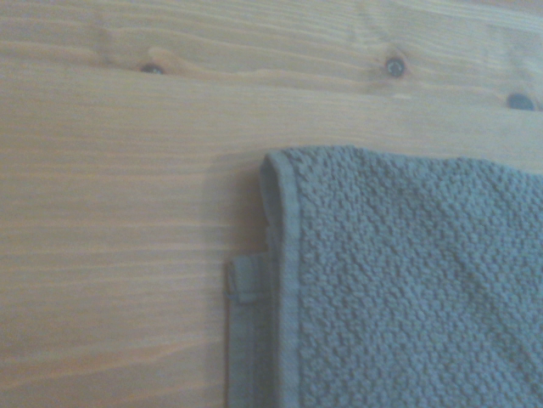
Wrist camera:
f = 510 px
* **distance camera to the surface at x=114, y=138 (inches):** 7
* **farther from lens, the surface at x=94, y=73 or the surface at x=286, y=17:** surface at x=286, y=17
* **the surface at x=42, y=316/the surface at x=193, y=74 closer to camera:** surface at x=42, y=316
